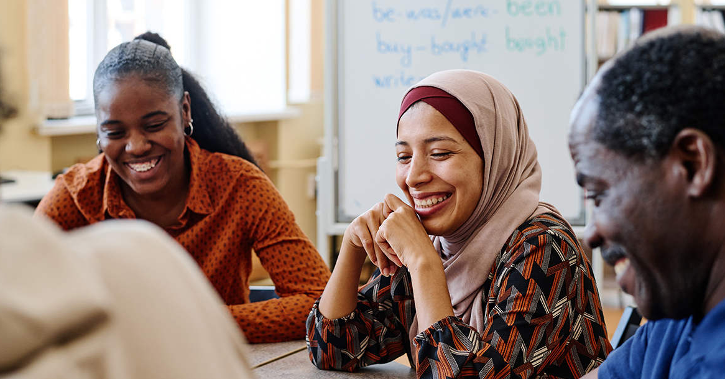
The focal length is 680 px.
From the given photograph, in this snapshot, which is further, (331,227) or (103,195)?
(331,227)

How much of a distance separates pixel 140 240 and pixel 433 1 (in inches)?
89.6

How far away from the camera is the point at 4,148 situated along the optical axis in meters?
3.10

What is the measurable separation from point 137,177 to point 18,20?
1.97 metres

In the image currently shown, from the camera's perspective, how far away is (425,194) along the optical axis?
4.39 ft

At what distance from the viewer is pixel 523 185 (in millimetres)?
1346

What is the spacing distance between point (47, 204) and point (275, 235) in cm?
58

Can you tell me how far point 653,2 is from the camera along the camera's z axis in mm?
5277

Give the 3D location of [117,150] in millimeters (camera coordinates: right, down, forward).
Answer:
(-572, -92, 1583)

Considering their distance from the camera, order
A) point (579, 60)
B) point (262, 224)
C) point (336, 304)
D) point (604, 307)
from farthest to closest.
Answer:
point (604, 307)
point (579, 60)
point (262, 224)
point (336, 304)

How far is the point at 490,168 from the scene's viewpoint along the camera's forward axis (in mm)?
1323

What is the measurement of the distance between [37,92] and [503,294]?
275 centimetres

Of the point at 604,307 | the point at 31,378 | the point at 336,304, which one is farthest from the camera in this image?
the point at 604,307

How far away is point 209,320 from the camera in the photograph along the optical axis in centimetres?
38

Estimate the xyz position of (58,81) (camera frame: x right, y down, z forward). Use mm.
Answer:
(-1443, -514, 3218)

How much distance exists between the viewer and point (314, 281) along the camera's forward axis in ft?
5.19

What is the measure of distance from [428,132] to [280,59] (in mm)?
3548

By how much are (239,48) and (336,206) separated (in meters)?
2.46

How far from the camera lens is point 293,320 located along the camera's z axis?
145 cm

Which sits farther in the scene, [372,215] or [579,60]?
[579,60]

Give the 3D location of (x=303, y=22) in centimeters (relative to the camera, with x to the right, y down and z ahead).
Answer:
(-43, -122, 494)

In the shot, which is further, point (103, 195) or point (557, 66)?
point (557, 66)

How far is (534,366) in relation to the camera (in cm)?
109
